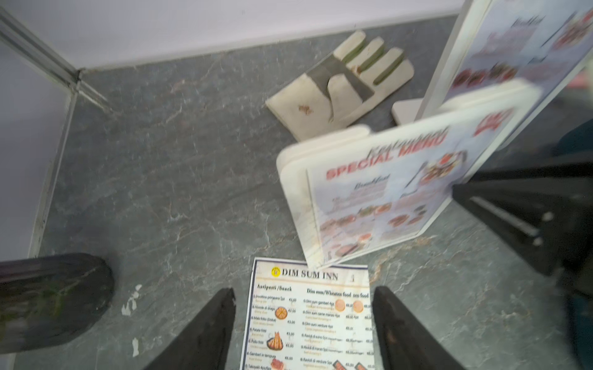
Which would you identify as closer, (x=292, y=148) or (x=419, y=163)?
(x=292, y=148)

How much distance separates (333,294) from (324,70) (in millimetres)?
364

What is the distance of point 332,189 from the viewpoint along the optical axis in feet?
0.473

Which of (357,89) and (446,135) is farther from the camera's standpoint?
(357,89)

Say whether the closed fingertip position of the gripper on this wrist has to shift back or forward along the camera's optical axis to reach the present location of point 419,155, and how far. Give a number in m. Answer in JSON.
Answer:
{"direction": "forward", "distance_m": 0.046}

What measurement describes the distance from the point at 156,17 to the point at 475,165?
554 millimetres

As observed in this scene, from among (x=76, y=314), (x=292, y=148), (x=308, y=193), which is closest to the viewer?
(x=292, y=148)

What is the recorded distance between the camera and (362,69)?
394 millimetres

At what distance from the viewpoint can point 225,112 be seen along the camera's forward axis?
38.6 centimetres

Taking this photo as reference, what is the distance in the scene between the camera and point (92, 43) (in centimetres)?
42.0

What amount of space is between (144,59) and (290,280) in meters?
0.510

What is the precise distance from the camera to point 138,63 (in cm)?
43.7

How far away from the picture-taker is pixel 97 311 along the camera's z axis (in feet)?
0.919

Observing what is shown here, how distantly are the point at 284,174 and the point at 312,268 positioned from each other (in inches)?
8.11

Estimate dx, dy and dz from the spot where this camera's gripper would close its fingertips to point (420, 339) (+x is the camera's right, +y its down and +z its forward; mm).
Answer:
(38, -5, -31)

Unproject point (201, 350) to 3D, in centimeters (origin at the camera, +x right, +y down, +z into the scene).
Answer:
(-3.2, 5.1, 6.7)

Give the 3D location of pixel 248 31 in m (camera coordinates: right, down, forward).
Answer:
(-0.107, -0.299, 0.439)

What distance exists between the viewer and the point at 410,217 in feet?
0.755

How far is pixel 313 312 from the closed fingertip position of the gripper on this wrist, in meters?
0.216

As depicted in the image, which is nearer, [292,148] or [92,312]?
[292,148]

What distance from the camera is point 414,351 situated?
0.062 metres

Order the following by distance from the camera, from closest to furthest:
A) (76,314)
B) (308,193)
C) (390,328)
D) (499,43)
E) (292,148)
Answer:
(390,328)
(292,148)
(308,193)
(499,43)
(76,314)

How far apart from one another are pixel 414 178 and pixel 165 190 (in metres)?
0.358

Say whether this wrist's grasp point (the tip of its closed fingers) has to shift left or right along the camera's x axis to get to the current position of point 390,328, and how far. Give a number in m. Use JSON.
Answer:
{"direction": "right", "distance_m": 0.034}

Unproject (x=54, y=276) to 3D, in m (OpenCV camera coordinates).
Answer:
(-0.306, 0.111, 0.260)

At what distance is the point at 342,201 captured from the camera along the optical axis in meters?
0.161

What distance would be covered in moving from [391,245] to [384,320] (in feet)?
0.794
